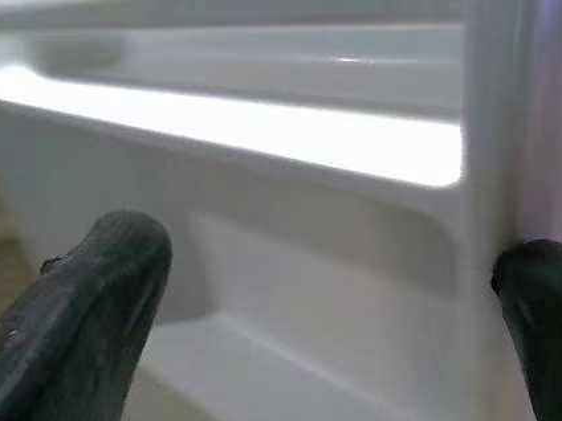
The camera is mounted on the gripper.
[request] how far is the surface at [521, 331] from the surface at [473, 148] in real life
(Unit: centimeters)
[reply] 3.4 cm
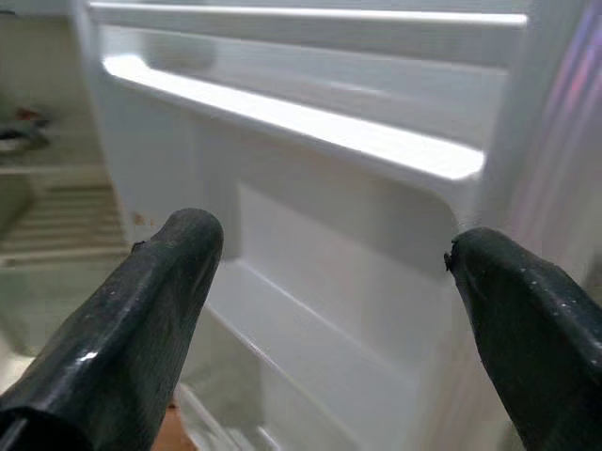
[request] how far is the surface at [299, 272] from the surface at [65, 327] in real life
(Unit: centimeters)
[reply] 26.7 cm
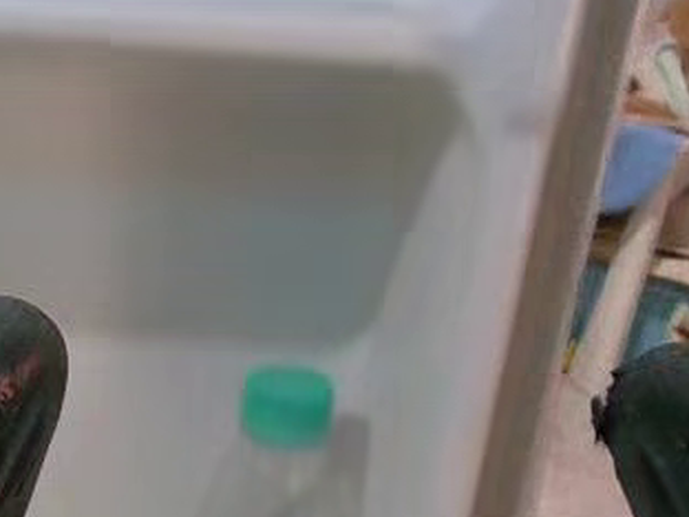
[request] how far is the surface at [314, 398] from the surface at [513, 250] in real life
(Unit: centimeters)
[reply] 9.3 cm
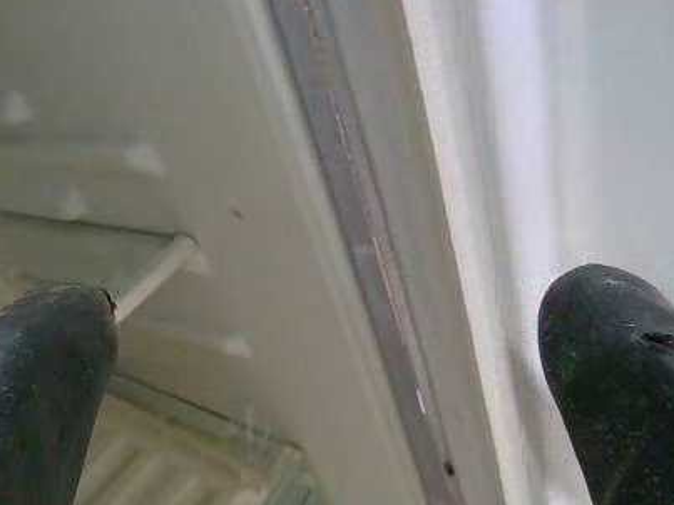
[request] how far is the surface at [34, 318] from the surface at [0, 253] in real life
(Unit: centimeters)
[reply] 47.0 cm
